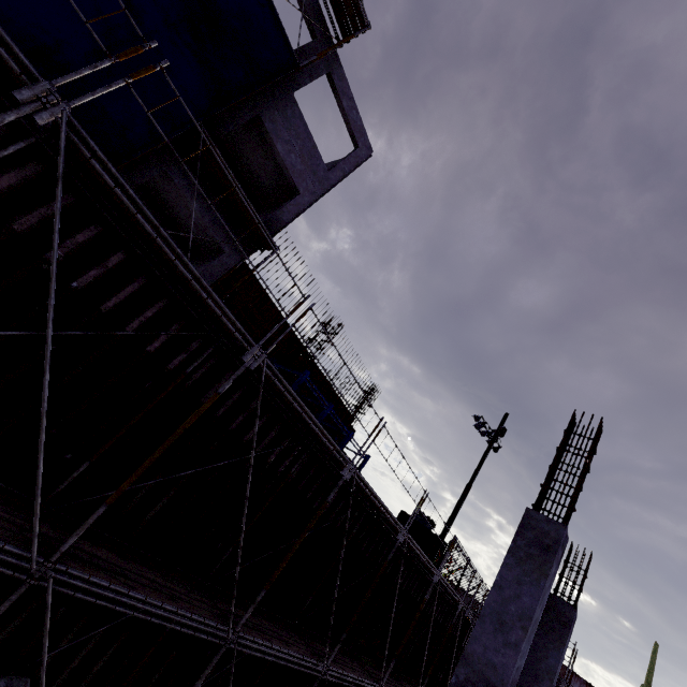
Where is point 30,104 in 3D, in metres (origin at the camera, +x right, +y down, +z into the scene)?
(-3.28, -2.51, 3.60)

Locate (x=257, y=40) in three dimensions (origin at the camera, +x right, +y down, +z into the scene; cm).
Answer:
(-244, -855, 969)

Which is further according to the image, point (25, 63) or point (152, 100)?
point (152, 100)

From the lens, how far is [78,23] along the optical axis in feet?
23.7

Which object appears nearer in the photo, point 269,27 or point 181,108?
point 181,108

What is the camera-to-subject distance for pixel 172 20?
833 centimetres

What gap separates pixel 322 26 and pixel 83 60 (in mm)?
9469

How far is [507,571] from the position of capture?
5352mm

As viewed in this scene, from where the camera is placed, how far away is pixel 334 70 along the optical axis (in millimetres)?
13664

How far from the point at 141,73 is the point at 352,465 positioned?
25.9ft

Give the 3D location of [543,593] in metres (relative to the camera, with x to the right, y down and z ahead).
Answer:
(2.96, 3.69, 5.07)

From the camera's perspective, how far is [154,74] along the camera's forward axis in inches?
325

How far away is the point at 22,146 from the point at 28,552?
17.4 feet

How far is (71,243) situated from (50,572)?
4592mm

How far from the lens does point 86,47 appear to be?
24.2ft

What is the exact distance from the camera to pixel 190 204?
10.9 metres

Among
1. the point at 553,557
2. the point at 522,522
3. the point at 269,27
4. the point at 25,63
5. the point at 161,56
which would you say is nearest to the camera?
the point at 25,63

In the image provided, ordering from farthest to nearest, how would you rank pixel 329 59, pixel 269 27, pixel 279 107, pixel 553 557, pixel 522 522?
pixel 329 59 > pixel 279 107 > pixel 269 27 > pixel 522 522 > pixel 553 557

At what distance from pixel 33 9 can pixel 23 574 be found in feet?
32.8

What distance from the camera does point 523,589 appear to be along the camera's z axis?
5.12m

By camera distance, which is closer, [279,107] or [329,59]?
[279,107]

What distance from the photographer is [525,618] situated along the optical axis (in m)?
4.88

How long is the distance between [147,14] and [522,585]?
1370 cm
